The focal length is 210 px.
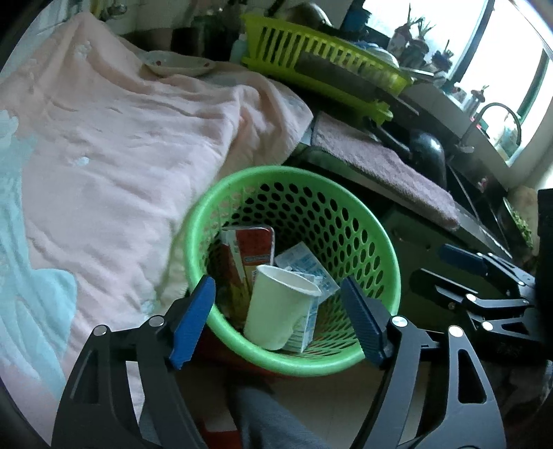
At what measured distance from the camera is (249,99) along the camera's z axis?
31.2cm

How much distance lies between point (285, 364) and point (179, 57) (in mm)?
676

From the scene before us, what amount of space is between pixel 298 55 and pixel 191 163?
0.370 metres

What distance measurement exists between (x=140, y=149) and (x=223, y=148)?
0.345 feet

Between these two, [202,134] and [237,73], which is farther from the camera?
[237,73]

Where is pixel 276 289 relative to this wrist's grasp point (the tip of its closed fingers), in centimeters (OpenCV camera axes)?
(-0.2, 2.9, 6.9)

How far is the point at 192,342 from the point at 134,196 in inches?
5.96

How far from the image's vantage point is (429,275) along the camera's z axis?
0.392 ft

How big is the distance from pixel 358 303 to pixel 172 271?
0.197 meters

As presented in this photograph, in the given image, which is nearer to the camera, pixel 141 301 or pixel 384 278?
pixel 141 301

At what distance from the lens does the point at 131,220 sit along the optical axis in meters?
0.152

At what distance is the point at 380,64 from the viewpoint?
0.331 m

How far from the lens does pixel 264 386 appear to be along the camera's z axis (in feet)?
1.280

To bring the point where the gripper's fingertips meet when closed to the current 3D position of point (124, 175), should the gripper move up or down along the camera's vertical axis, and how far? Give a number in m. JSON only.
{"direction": "up", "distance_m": 0.083}

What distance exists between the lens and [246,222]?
0.349m

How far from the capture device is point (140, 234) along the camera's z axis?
0.494ft

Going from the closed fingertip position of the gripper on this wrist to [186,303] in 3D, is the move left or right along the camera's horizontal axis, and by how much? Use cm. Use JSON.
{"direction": "left", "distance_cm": 4.3}

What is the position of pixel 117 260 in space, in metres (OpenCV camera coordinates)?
(-0.126, 0.029, 0.131)

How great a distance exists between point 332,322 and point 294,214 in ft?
0.634

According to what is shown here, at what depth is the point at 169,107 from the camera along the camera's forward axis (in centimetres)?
26.3

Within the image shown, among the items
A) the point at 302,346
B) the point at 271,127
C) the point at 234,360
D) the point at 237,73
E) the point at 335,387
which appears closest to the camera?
the point at 302,346

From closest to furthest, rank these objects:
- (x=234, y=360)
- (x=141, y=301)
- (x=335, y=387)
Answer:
(x=141, y=301)
(x=234, y=360)
(x=335, y=387)

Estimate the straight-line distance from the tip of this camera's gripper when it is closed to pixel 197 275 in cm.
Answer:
9.1

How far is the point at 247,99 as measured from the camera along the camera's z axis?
1.015 feet

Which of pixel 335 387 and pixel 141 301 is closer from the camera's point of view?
pixel 141 301

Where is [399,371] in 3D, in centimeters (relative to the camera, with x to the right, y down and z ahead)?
(3.9, 4.8, 4.8)

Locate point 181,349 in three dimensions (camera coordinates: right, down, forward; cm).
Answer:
(-3.8, 5.0, 6.7)
